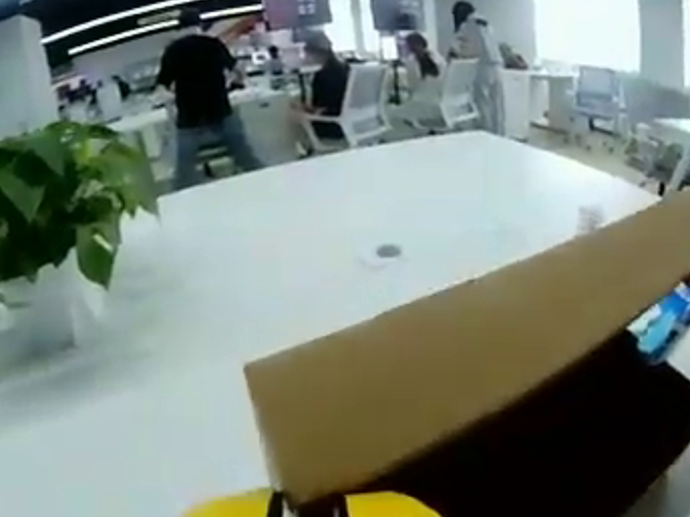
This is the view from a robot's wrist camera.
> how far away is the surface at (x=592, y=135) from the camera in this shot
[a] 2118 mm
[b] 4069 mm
b
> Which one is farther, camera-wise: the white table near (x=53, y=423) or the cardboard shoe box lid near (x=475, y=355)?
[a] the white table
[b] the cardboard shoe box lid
a
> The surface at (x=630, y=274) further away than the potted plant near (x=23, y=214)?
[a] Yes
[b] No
b
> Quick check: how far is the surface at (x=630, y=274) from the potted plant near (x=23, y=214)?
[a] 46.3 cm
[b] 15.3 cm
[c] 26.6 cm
a
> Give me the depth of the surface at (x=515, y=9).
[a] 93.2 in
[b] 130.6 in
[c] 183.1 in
c
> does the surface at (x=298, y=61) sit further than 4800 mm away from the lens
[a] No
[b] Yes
a
